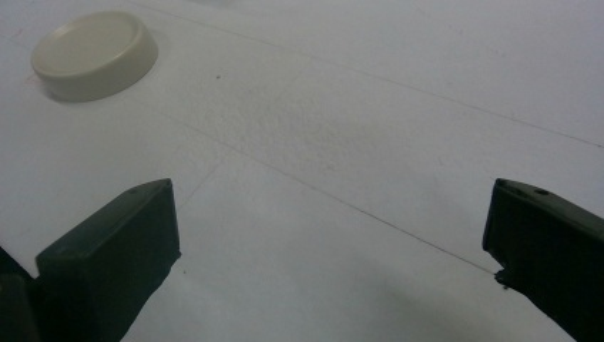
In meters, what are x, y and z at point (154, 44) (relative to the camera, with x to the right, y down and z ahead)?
(-0.113, -0.097, 0.237)

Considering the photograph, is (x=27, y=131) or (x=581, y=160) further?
(x=27, y=131)

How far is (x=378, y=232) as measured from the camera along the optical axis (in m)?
0.146

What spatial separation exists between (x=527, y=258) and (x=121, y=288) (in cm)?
9.4

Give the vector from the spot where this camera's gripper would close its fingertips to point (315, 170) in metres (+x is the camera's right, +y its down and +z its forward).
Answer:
(-0.001, -0.007, 0.056)

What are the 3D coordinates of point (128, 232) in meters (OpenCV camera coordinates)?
(-0.037, 0.013, 0.067)

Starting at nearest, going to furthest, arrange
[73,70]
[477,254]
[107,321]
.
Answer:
[107,321] < [477,254] < [73,70]

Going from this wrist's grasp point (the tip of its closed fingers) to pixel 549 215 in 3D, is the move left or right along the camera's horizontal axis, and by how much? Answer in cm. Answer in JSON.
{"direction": "right", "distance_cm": 4.7}

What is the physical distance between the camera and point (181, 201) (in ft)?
0.539

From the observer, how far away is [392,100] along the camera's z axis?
0.628 feet

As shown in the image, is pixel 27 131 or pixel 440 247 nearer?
pixel 440 247

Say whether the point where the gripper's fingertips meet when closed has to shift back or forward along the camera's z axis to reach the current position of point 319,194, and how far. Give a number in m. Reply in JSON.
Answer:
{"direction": "forward", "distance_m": 0.048}

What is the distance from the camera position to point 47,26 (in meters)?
0.282

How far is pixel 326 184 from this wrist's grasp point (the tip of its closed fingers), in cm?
5.1

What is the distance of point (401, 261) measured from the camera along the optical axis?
0.453 feet

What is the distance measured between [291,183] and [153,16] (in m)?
0.223

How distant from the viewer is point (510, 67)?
0.198 metres

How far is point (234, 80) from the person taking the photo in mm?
214

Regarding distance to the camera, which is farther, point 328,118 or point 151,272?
point 328,118

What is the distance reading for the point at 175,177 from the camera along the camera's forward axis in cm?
17.3

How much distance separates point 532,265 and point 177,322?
0.426 ft

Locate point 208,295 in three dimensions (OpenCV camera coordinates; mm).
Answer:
(-41, 55, 137)

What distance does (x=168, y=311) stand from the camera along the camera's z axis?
0.134m

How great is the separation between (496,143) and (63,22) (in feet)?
1.210

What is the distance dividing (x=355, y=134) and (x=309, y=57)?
77 millimetres

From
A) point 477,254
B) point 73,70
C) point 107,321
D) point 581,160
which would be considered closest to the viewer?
point 107,321

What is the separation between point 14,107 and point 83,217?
0.417 ft
